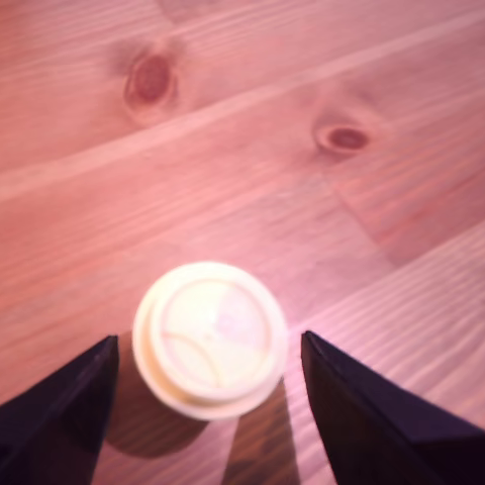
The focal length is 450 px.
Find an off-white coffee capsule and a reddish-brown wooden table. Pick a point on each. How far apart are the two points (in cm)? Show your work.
Off-white coffee capsule: pixel (209, 338), depth ~ 10.4 cm
Reddish-brown wooden table: pixel (16, 152), depth ~ 16.8 cm
Difference across the image ~ 8.8 cm
Depth difference = 16.8 - 10.4 = 6.4 cm
Straight-line distance = sqrt(difference across the image**2 + depth difference**2) = sqrt(8.8**2 + 6.4**2) = 10.9 cm
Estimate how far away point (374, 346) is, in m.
0.151
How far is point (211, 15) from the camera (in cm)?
21.0
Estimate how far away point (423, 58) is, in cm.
21.3
